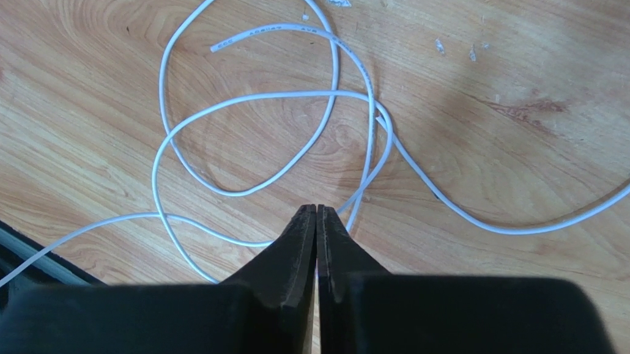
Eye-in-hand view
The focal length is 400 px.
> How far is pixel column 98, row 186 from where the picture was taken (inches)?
8.6 inches
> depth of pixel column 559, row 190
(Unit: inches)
5.3 inches
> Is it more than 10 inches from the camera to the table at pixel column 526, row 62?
no
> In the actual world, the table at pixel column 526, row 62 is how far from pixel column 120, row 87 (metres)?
0.171 metres
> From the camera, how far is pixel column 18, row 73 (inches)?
8.1 inches
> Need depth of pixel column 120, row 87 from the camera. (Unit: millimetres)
185 millimetres
